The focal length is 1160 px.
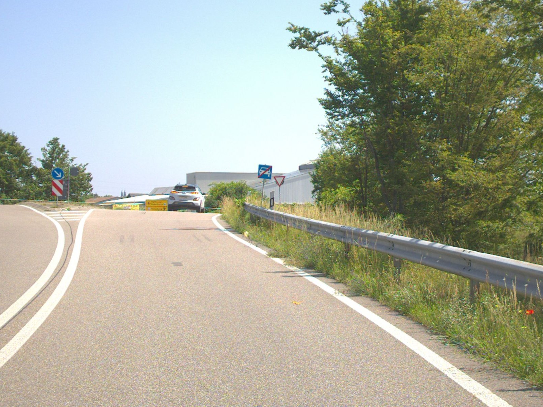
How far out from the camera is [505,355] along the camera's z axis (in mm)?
9616

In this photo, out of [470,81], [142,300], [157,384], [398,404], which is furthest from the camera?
[470,81]

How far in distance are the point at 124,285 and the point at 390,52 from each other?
19140 millimetres

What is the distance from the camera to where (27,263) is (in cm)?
2169

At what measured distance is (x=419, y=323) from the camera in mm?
12538

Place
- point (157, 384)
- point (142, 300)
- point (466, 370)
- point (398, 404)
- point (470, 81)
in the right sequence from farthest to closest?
point (470, 81) > point (142, 300) > point (466, 370) > point (157, 384) > point (398, 404)

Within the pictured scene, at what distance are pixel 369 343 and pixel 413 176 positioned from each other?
24165 millimetres

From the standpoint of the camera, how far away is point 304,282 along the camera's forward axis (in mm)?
17857

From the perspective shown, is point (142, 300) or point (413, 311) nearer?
point (413, 311)

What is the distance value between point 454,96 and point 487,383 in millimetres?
26635

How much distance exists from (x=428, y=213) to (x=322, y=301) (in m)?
19.1

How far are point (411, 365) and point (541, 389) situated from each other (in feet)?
4.62

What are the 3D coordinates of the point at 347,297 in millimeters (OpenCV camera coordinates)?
(1002, 1246, 15419)

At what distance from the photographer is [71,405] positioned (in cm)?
810

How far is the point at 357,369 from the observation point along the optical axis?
9.57 meters

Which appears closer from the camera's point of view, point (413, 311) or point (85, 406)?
point (85, 406)

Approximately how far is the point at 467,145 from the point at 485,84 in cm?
197

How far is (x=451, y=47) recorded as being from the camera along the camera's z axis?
113 feet

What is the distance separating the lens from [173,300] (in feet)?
50.0

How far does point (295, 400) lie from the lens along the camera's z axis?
8199mm

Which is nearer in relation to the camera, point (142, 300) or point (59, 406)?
point (59, 406)

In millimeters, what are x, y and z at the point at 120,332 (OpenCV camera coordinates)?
(-1564, 1326, 12042)

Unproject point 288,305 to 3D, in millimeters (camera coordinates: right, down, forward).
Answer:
(217, 1277, 14691)
